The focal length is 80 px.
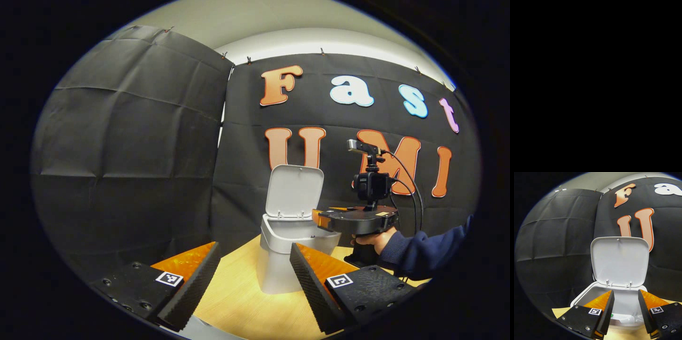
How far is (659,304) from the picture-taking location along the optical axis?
2.16 inches

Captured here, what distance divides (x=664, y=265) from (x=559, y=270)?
0.915 meters

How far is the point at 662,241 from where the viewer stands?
255mm

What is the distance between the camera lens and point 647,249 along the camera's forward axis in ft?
0.621

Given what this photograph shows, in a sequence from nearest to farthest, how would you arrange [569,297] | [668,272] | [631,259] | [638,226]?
[631,259] → [668,272] → [638,226] → [569,297]

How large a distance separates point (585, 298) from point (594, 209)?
0.945m

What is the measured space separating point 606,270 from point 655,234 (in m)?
0.316

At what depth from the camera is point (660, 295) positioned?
300 millimetres

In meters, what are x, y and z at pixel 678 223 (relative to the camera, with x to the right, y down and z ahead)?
(0.340, -0.184, 0.156)

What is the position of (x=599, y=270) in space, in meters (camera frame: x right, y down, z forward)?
(0.004, 0.063, 0.275)

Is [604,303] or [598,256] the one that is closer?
[604,303]

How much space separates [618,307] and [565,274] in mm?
676

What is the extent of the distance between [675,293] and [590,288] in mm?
479

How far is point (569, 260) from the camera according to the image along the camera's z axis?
2.467ft

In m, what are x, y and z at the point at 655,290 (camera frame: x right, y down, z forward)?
(0.356, 0.269, 0.328)

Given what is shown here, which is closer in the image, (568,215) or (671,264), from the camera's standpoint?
(671,264)

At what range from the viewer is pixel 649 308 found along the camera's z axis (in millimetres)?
56

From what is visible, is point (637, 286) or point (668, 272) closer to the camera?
point (637, 286)

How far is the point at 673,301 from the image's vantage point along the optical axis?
7.77 inches

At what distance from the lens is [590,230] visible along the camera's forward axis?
765 millimetres

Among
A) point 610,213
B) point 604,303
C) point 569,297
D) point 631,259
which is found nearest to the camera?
point 604,303

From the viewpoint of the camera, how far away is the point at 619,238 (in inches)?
8.56

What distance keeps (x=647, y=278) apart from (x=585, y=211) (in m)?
0.932
